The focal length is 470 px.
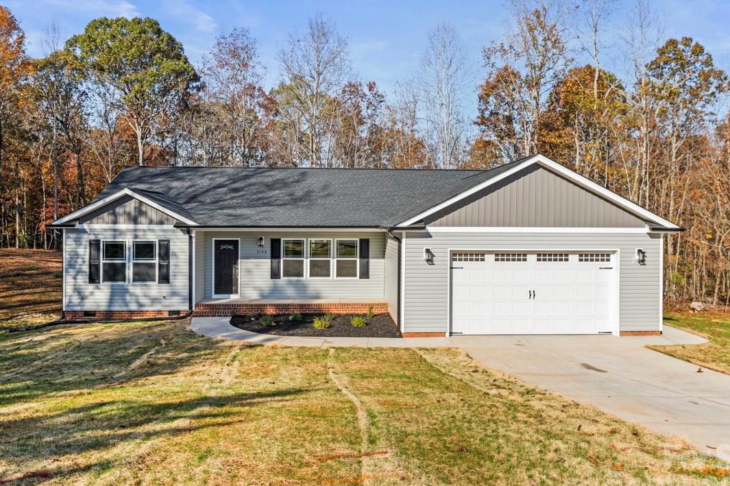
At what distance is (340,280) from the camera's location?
15.3 m

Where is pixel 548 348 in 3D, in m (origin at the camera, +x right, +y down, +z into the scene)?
(4.24, 2.44, 10.88)

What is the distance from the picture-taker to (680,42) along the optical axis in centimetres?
2299

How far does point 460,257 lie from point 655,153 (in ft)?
51.9

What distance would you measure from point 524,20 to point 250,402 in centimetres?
2307

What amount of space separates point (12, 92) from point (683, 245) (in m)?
36.8

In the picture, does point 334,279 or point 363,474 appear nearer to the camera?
point 363,474

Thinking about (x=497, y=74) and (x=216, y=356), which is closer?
(x=216, y=356)

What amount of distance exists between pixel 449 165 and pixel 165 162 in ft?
64.7

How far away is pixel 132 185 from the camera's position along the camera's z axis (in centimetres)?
1701

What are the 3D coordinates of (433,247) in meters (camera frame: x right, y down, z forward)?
(1.75, 0.10, 11.94)

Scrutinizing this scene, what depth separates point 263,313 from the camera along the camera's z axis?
14.3m

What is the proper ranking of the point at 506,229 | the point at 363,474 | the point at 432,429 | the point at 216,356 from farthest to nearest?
the point at 506,229, the point at 216,356, the point at 432,429, the point at 363,474

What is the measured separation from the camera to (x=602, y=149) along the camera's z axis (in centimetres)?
2365

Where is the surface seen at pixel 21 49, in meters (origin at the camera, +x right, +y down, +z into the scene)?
(-20.78, -11.71, 28.17)

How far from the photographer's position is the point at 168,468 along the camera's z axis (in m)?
4.85

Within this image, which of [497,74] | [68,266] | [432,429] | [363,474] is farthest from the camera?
[497,74]

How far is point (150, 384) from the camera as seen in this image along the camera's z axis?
8.09 metres

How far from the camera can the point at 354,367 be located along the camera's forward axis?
9300mm

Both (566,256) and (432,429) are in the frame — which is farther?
(566,256)

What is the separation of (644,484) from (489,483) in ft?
5.10

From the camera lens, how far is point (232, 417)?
6.36 m

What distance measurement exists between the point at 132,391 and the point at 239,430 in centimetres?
273
